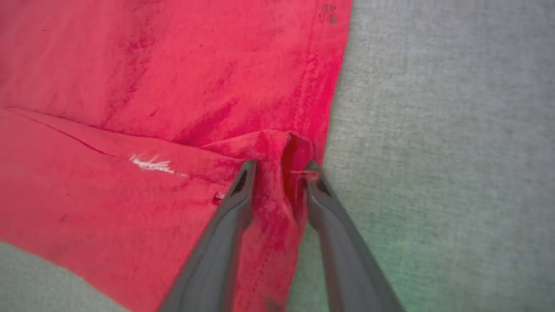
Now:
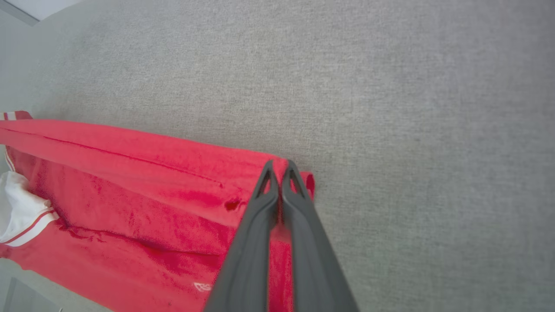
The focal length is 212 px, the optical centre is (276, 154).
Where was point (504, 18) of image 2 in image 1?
out of view
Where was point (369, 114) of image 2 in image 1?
[432, 81]
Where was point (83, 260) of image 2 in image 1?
out of view
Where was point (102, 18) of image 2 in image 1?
out of view
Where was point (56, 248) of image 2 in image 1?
out of view
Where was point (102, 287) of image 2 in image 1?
out of view
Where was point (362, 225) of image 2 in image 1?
[407, 268]
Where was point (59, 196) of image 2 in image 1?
out of view
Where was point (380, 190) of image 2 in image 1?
[442, 209]
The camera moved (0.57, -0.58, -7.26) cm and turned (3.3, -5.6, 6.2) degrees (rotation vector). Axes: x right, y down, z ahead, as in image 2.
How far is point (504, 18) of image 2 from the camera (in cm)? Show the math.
Same point in image 1: out of view, so can't triangulate
Estimated depth ≈ 15.5 cm
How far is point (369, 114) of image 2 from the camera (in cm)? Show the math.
Same point in image 1: (432, 81)
Lens distortion: small
Without the rotation = (432, 81) rotated by (-3.3, 5.6, -6.2) degrees = (454, 71)
Disparity in x = 454 - 369 = 85 px
Pixels from centre = 454 - 276 = 178 px
Depth = (focal length * move right - pixels from centre * move ahead) / disparity = (212 * 0.57 - 178 * (-7.26)) / 85 = (120.84 - (-1292.28)) / 85 = 1413.12 / 85 = 16.6 cm
